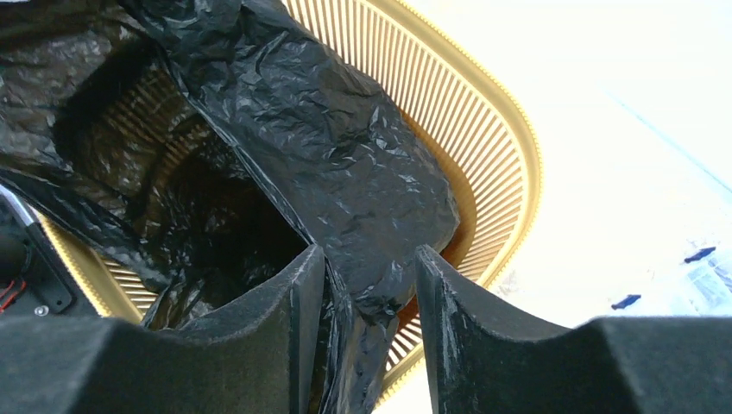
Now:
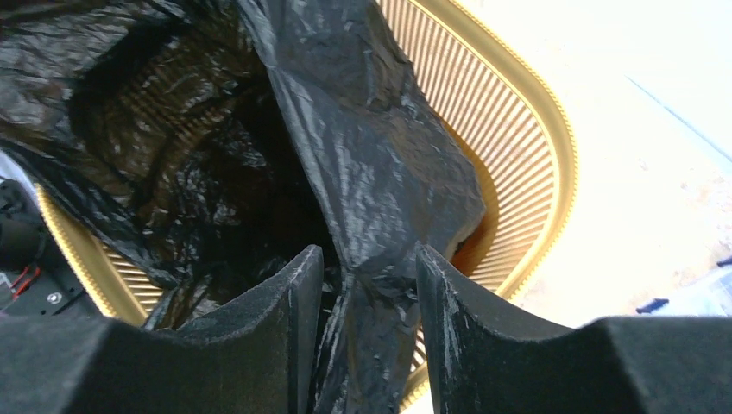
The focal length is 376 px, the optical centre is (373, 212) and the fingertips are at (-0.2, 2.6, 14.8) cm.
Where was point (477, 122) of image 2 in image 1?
[455, 129]
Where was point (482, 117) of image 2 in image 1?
[458, 125]
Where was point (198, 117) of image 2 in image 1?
[185, 134]
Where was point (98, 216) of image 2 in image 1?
[90, 227]
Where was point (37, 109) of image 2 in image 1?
[24, 137]
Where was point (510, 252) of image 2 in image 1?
[486, 251]
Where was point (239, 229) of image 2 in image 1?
[230, 237]
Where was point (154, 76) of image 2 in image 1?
[140, 97]
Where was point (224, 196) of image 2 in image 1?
[214, 207]
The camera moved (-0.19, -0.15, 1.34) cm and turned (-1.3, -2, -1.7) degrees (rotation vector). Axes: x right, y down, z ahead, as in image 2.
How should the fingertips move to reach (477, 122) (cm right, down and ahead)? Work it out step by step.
Match in image 1: (455, 129)
Lens distortion: small
With the camera's turn undone = (455, 129) rotated by (1.3, 2, 1.7) degrees = (472, 122)
Shift in x = 472 − 477 = -5 px, too small to triangulate
Estimated depth ≈ 26.0 cm
Right of the camera = (x − centre x) × depth / focal length = (477 − 373) × 26.0 / 376 = 7.2 cm
Down from the camera = (y − centre y) × depth / focal length = (122 − 212) × 26.0 / 376 = -6.2 cm
Offset = (right, down, depth) − fingertips = (7.2, -6.2, 26.0) − (-0.2, 2.6, 14.8) = (7.4, -8.8, 11.2) cm
Between the fingers? no
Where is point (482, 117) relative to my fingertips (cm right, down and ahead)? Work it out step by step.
Match in image 1: (458, 125)
Lens distortion: small
With the camera's turn undone = (458, 125) rotated by (1.3, 2, 1.7) degrees = (475, 118)
Shift in x = 475 − 482 = -7 px, too small to triangulate
Estimated depth ≈ 25.1 cm
Right of the camera = (x − centre x) × depth / focal length = (482 − 373) × 25.1 / 376 = 7.3 cm
Down from the camera = (y − centre y) × depth / focal length = (117 − 212) × 25.1 / 376 = -6.3 cm
Offset = (right, down, depth) − fingertips = (7.3, -6.3, 25.1) − (-0.2, 2.6, 14.8) = (7.5, -8.9, 10.3) cm
Between the fingers? no
